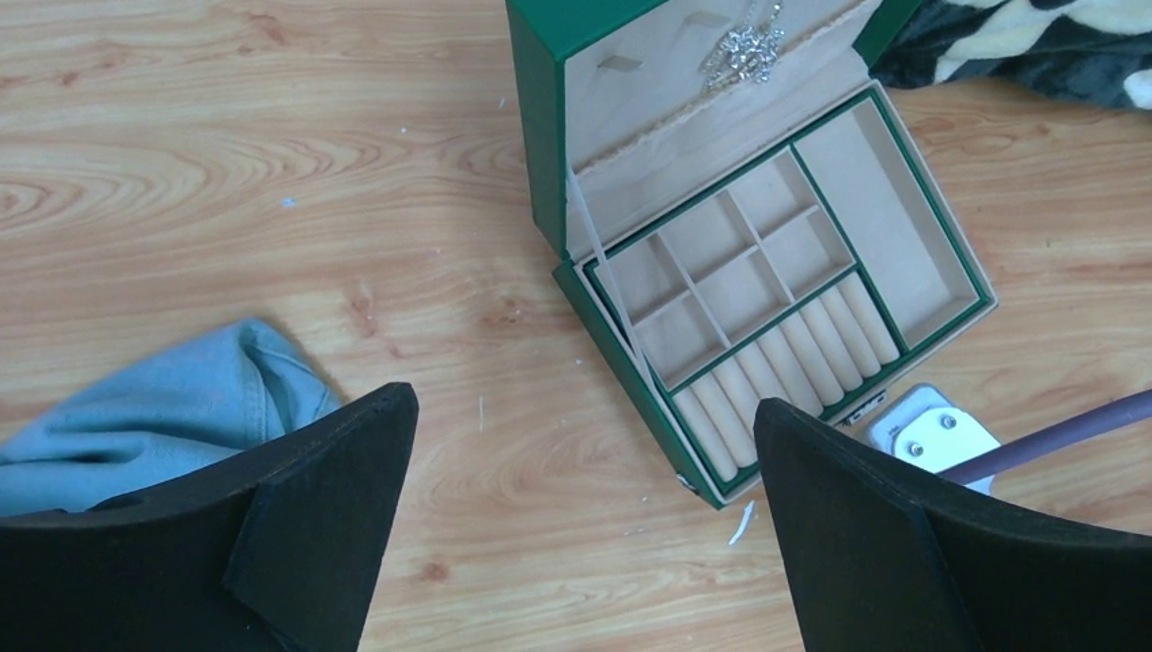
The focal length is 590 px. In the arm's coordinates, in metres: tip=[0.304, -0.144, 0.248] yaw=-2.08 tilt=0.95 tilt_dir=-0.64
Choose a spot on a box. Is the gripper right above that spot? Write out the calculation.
Box: at (769, 275)
Where the gripper would land: (524, 381)
Offset right in the picture ≈ 0.143 m
Offset up in the picture ≈ 0.067 m
Picture right, in the arm's axes = (cos(yaw), sin(yaw)) = (cos(-2.08), sin(-2.08)) = (-0.487, -0.873)
Picture up, in the arm's axes = (-sin(yaw), cos(yaw)) = (0.873, -0.487)
Move = offset right × picture right + offset up × picture up = 0.143 × (-0.487, -0.873) + 0.067 × (0.873, -0.487) = (-0.011, -0.157) m
Target = tip + move = (0.304, -0.144) + (-0.011, -0.157) = (0.293, -0.301) m
Length of the move = √((-0.011)² + (-0.157)²) = 0.157 m
Lined up (within 0.02 m)? 0.157 ≥ 0.02, so no
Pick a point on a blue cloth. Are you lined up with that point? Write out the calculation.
Blue cloth: at (222, 393)
Where the gripper would land: (524, 381)
Offset right in the picture ≈ -0.164 m
Offset up in the picture ≈ -0.007 m
Picture right, in the arm's axes = (cos(yaw), sin(yaw)) = (cos(-2.08), sin(-2.08)) = (-0.487, -0.873)
Picture up, in the arm's axes = (-sin(yaw), cos(yaw)) = (0.873, -0.487)
Move = offset right × picture right + offset up × picture up = -0.164 × (-0.487, -0.873) + (-0.007) × (0.873, -0.487) = (0.074, 0.147) m
Target = tip + move = (0.304, -0.144) + (0.074, 0.147) = (0.378, 0.003) m
Length of the move = √(0.074² + 0.147²) = 0.165 m
Lined up (within 0.02 m)? 0.165 ≥ 0.02, so no
